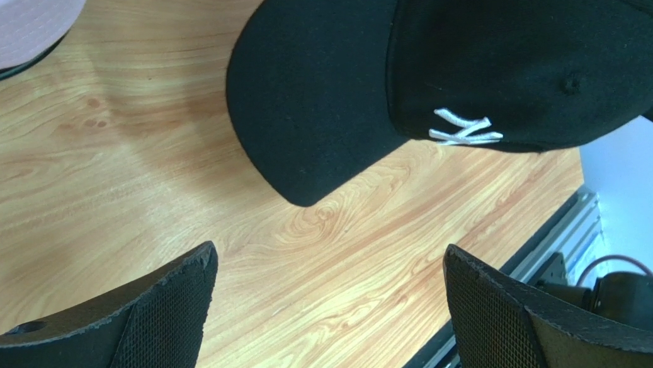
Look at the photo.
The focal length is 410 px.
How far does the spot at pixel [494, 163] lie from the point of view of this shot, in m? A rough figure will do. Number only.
0.49

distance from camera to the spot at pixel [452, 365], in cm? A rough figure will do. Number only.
42

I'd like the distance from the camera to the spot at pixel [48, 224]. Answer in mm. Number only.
203

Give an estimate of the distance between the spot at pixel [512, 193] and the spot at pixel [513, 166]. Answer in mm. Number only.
36

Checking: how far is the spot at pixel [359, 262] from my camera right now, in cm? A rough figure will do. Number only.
34

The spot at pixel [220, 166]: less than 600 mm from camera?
yes

